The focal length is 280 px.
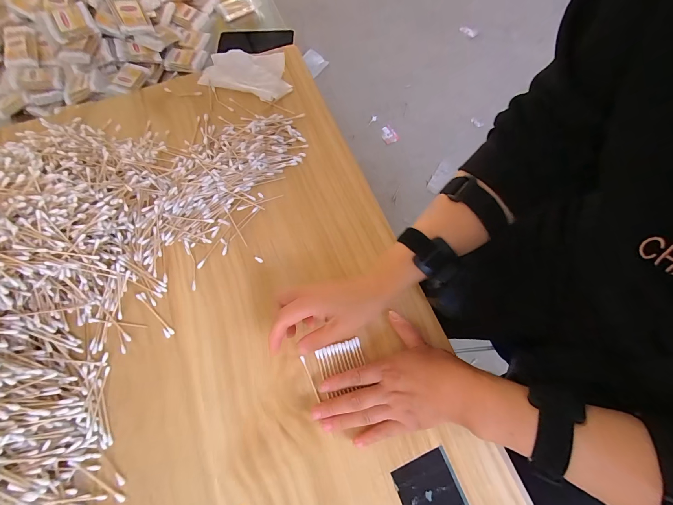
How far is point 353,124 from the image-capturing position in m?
1.131

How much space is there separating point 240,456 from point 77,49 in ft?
2.467

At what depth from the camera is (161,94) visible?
0.504m

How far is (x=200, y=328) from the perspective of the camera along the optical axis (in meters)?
0.347

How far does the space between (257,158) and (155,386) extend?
32.6 cm

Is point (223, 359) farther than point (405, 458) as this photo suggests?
Yes

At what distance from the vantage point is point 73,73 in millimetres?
554

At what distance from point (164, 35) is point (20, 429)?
2.322 ft

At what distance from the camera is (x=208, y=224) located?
397 millimetres

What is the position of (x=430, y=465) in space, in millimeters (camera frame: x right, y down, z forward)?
(96, 217, 288)

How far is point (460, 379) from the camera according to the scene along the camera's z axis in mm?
258

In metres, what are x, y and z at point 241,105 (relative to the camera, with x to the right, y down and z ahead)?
(-0.160, -0.249, 0.479)

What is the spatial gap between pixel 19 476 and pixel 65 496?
0.046m

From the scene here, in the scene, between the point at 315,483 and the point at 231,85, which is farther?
the point at 231,85

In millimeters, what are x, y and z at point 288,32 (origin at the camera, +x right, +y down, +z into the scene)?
(-106, -485, 625)

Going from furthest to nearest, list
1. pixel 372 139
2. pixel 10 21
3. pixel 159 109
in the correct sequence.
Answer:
pixel 372 139 → pixel 10 21 → pixel 159 109

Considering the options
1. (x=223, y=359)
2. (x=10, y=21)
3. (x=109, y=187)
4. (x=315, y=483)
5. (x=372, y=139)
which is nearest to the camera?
(x=315, y=483)

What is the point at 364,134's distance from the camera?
1157 mm

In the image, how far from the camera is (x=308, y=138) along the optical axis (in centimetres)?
45.0

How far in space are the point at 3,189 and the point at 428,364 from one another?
48.9 centimetres

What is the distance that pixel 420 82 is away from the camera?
4.058 feet

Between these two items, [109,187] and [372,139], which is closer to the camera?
[109,187]

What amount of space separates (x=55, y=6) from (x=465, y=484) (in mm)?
983
